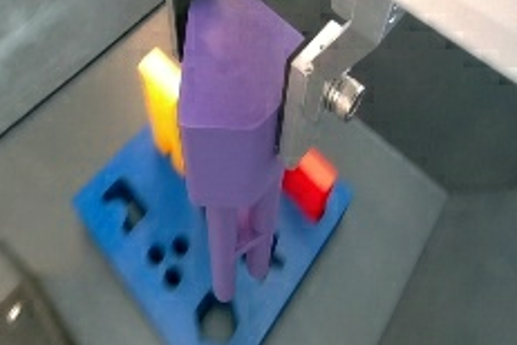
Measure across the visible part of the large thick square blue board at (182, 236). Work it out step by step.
True span ≈ 23.4 cm
Edge pixels: (94, 180), (284, 302)
Span in pixels = √((284 − 94)² + (302 − 180)²) = 226 px
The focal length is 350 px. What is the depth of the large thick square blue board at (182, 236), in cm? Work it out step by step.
Distance = focal length × true span ÷ span in pixels = 350 × 23.4 ÷ 226 = 36.2 cm
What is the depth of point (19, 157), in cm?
47.5
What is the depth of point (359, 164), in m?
0.472
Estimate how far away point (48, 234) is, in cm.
42.9
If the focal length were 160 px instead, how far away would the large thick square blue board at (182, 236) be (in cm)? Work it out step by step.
Distance = focal length × true span ÷ span in pixels = 160 × 23.4 ÷ 226 = 16.6 cm
